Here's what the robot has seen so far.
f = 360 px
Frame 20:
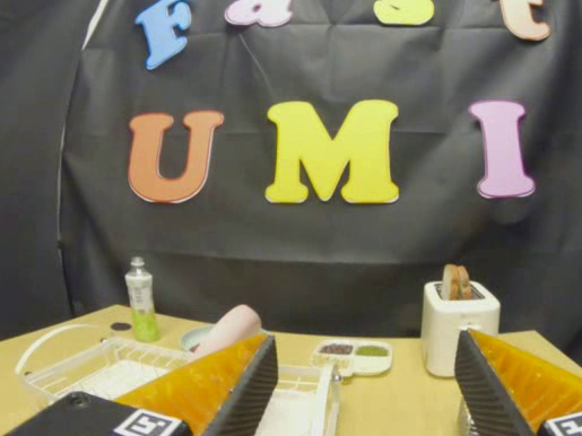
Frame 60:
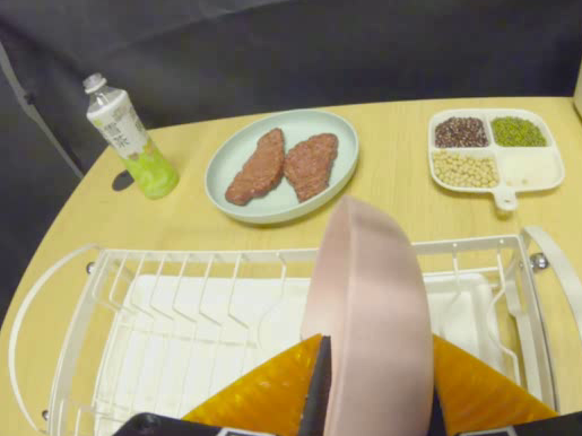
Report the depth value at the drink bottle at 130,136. 0.452 m
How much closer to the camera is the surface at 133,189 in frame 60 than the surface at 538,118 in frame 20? 0.218 m
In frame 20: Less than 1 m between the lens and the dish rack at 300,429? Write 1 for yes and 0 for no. 1
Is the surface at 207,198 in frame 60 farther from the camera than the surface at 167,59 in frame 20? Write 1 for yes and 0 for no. 0
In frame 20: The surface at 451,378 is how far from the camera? 0.558 m
